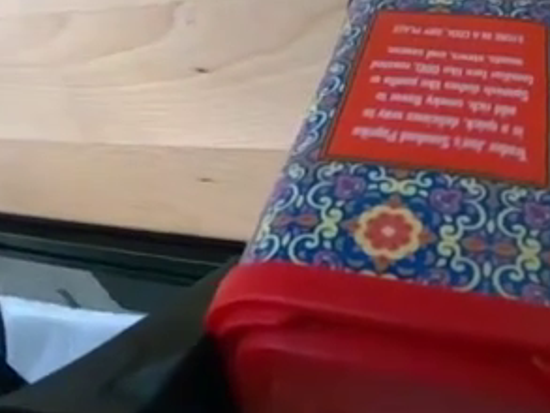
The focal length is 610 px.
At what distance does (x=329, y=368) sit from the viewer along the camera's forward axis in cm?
6.7

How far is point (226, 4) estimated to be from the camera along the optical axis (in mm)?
146

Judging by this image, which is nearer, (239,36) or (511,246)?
(511,246)

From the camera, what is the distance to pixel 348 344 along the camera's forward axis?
64 mm

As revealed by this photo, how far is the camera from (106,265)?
10.85 inches

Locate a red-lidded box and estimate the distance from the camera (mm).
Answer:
(453,192), 71 mm

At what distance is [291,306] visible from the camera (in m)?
0.064

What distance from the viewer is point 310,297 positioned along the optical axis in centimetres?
6.4

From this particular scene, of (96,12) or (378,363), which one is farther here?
(96,12)

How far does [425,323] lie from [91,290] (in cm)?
26.6

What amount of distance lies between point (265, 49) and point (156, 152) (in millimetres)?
68

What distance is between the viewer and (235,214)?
0.695 feet

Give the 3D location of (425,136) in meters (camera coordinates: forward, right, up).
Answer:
(0.077, 0.020, 0.009)

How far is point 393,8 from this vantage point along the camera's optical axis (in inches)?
3.93

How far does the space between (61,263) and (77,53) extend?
139mm

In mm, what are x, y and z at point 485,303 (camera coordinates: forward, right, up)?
(61, 22, -10)

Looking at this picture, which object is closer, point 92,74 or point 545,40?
point 545,40
